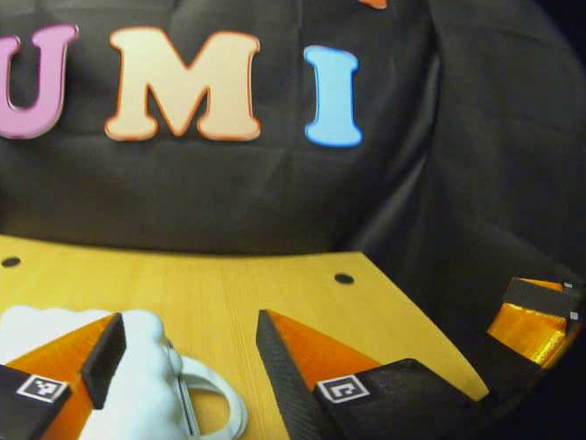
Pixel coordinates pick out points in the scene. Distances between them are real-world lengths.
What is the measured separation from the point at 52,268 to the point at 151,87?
50.4 cm

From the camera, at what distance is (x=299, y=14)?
513 mm

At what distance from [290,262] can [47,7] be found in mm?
949

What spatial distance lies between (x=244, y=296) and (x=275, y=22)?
2.262 feet

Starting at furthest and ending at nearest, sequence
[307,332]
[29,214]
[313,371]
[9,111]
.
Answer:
[29,214]
[9,111]
[307,332]
[313,371]

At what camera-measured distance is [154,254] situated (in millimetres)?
609

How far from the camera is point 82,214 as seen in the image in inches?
20.39

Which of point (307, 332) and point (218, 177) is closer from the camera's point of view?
point (307, 332)

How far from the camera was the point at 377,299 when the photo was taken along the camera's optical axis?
62.4cm

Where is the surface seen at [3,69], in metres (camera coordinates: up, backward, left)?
(0.395, -0.284, 0.603)

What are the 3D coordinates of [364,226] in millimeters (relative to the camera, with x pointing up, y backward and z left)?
(-24, -811, -213)

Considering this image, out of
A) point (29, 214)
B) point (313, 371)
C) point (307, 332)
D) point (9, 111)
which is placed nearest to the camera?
point (313, 371)

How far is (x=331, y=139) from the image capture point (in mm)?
661

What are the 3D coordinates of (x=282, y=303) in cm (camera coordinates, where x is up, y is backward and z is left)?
(-19.2, -56.0, 1.2)

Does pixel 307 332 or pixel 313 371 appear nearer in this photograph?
pixel 313 371

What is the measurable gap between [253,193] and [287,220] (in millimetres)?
119

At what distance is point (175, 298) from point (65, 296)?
0.713 ft

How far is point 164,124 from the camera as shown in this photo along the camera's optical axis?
0.505m

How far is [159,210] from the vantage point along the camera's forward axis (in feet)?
1.908

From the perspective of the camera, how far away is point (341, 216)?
0.758m

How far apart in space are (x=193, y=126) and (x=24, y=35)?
0.504m

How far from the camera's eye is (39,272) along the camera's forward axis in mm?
407

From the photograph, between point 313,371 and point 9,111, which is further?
point 9,111
